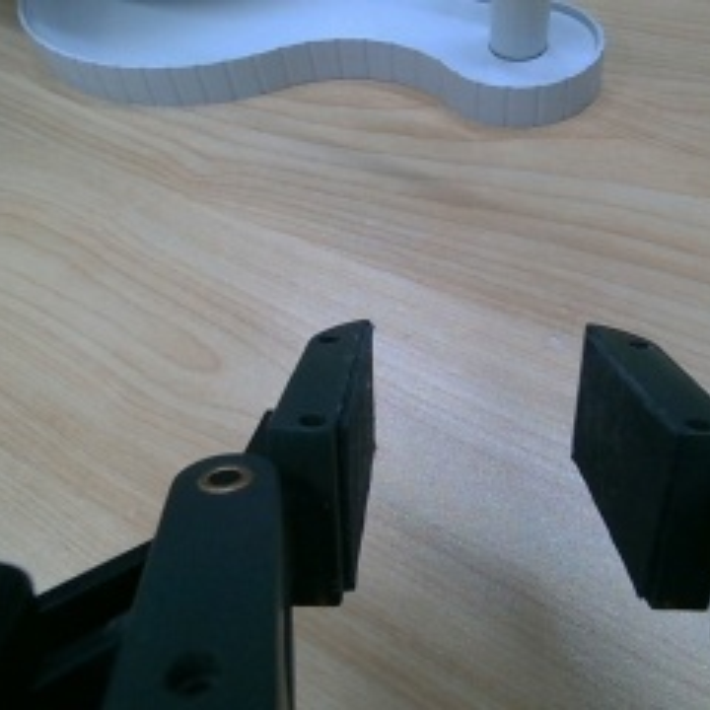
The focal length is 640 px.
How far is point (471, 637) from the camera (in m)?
0.124
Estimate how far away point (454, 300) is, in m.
0.173
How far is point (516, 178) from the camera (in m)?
0.200
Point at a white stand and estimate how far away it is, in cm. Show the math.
Position in the image: (501, 54)
Edges: (51, 63), (599, 63)
Size in the image = 599 - 51 = 548 px
Physical size ~ 20.0 cm
Distance = focal length * physical size / size in the image = 640 * 20.0 / 548 = 23.4 cm
